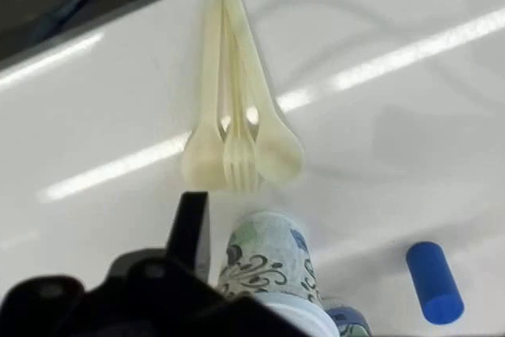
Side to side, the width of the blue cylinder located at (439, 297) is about 1.1 in.
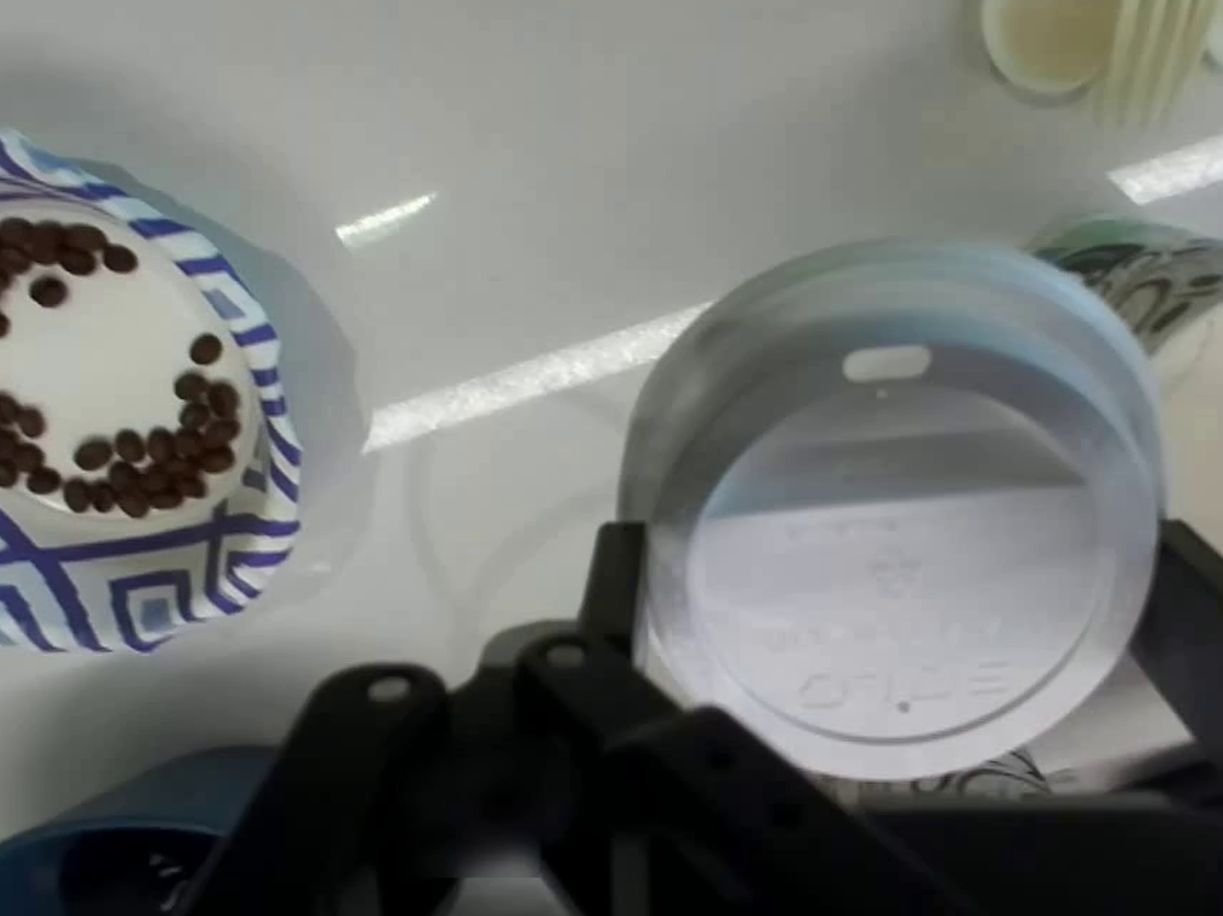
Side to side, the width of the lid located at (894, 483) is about 3.1 in.
